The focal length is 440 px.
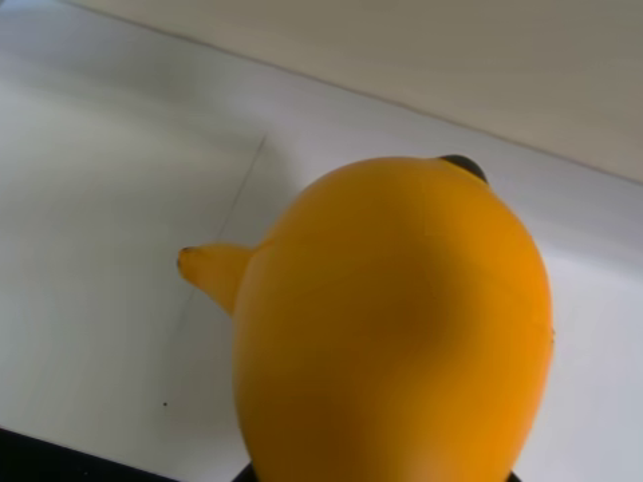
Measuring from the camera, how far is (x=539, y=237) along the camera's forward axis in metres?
0.198

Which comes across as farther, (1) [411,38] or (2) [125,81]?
(2) [125,81]

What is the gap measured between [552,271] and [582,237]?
0.027m

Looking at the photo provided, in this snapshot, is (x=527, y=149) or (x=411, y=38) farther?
(x=527, y=149)

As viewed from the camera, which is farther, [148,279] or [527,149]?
[527,149]

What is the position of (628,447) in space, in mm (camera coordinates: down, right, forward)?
(81, 121, 161)

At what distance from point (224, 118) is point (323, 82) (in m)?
0.056

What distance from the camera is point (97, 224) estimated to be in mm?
186

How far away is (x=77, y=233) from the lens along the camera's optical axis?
0.184m

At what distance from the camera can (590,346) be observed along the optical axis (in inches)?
6.99

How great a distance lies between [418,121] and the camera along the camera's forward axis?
22.3 centimetres

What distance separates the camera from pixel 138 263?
180 mm

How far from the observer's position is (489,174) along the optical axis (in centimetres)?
21.2

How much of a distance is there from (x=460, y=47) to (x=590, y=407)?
0.529 feet

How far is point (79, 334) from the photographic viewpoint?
167 millimetres

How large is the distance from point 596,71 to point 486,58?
0.046 metres

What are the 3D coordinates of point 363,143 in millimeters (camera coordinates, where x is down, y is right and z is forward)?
(-48, 21, 214)
